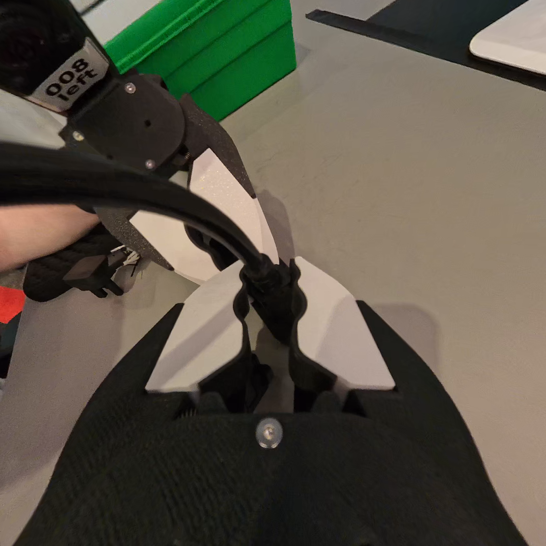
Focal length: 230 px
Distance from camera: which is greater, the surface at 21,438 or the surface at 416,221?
The surface at 21,438.

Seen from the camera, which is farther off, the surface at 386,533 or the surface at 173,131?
The surface at 173,131.

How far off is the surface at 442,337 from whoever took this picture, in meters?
Approximately 0.137 meters.

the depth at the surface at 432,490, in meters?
Approximately 0.042 meters.

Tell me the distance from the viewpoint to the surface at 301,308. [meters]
Approximately 0.099 meters.

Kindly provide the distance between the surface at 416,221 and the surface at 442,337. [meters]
Approximately 0.086 meters.

